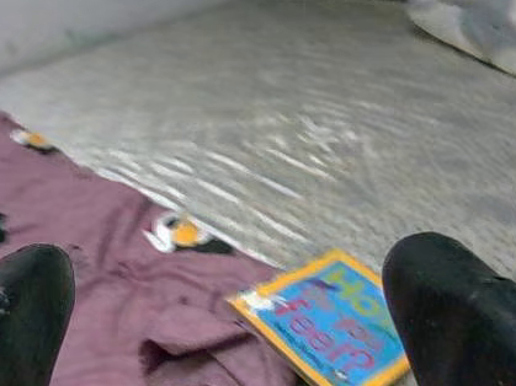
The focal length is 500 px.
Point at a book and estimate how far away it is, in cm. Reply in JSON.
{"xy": [322, 314], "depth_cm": 52.1}
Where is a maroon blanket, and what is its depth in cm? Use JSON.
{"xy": [154, 333], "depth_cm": 44.4}
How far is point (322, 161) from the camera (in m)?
0.82
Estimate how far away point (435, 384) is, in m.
0.08
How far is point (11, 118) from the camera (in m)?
1.12
